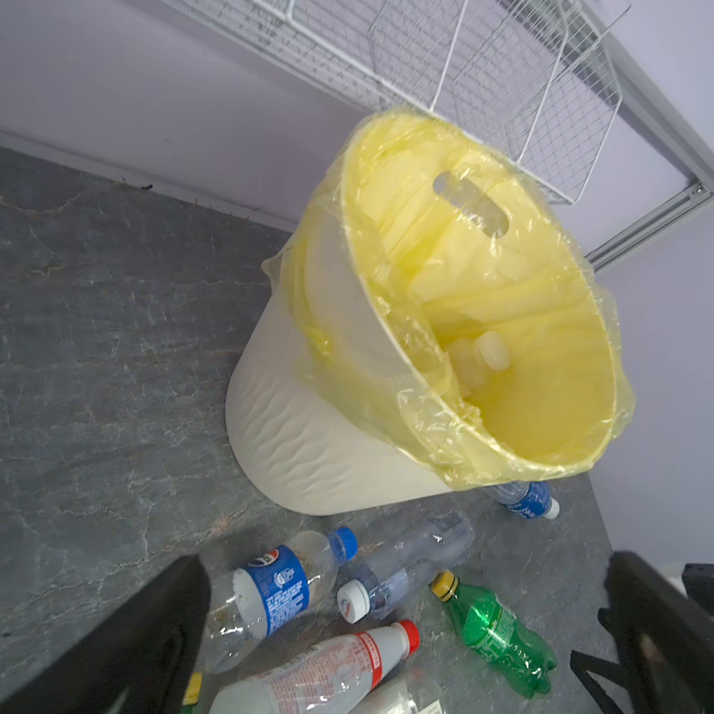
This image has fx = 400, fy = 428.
If the green bottle at [488, 628] were packed so it is in the same image column as the white cap at [353, 601], would that mean pushing it right? -> no
Suppose the robot spins its wrist half a turn around the camera's viewing axis. Would the green bottle at [488, 628] then appear right or left of the white cap at [353, 601]? -> left
